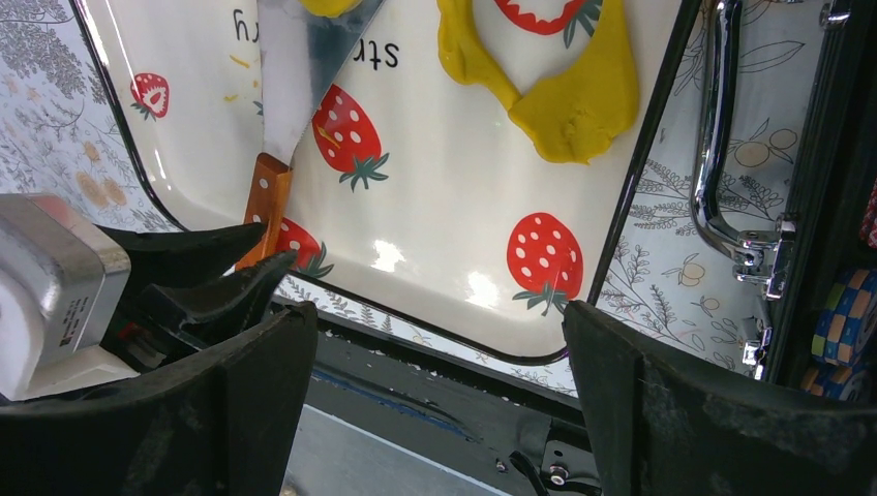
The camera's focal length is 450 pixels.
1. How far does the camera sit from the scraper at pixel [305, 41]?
About 23.6 cm
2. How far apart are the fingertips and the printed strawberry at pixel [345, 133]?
About 14.9 cm
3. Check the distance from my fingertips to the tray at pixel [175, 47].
About 26.1 cm
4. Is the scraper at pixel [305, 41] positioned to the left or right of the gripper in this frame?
Left
